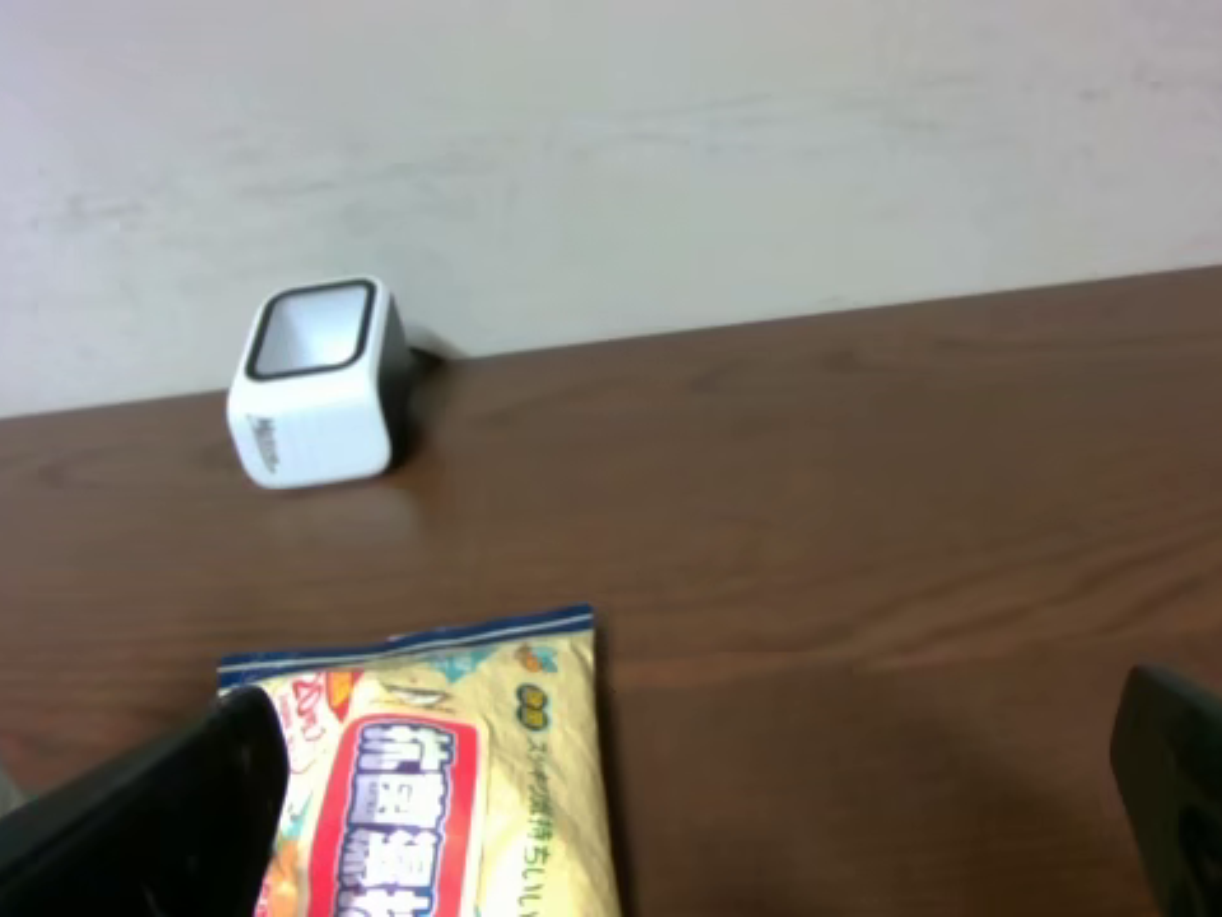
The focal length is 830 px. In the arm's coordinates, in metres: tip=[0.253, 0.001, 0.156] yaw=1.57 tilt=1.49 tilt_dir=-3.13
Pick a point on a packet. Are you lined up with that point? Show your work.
Packet: pixel (444, 806)
Spot straight below the gripper: below the image
Error right in the image ≈ -0.085 m
Error up in the image ≈ 0.088 m
Image right, in the arm's axes = (cos(yaw), sin(yaw)) = (cos(1.57), sin(1.57)) = (0.001, 1.000)
Image up, in the arm's axes = (-sin(yaw), cos(yaw)) = (-1.000, 0.001)
Move = error right · image right + error up · image up = -0.085 · (0.001, 1.000) + 0.088 · (-1.000, 0.001) = (-0.088, -0.085) m
Goal = tip + move = (0.253, 0.001) + (-0.088, -0.085) = (0.165, -0.084) m
Distance to move = √((-0.088)² + (-0.085)²) = 0.122 m
Lined up (within 0.02 m)? 0.122 ≥ 0.02, so no
